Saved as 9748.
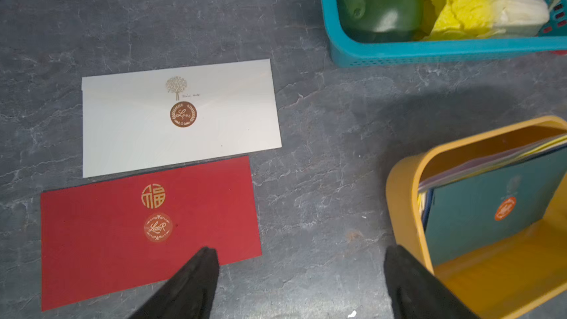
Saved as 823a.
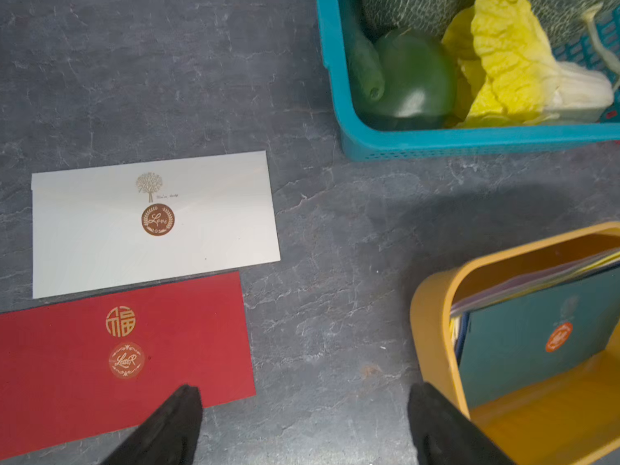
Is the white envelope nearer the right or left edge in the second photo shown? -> left
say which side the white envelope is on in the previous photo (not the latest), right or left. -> left
